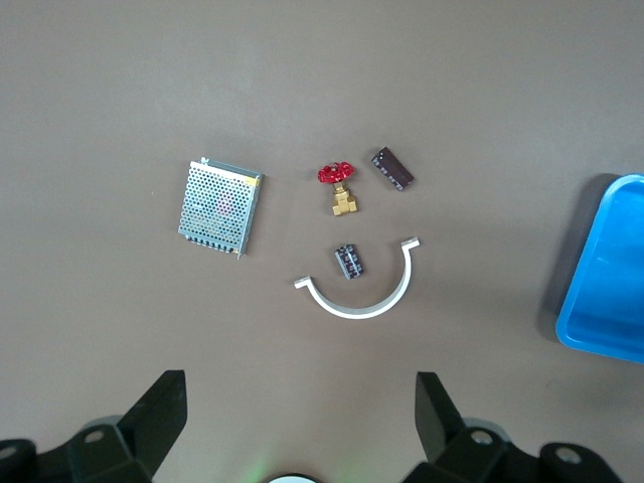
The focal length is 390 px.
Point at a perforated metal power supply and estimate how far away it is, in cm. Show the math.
Pixel: (222, 191)
Endpoints: (208, 246), (228, 164)
Apparent size = sqrt((228 - 208)**2 + (246 - 164)**2) = 84 px
Real size ~ 12.8 cm
Distance = focal length * real size / apparent size = 390 * 12.8 / 84 = 59.4 cm
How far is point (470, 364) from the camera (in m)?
0.632
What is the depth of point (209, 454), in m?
0.706
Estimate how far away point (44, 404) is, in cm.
70.8
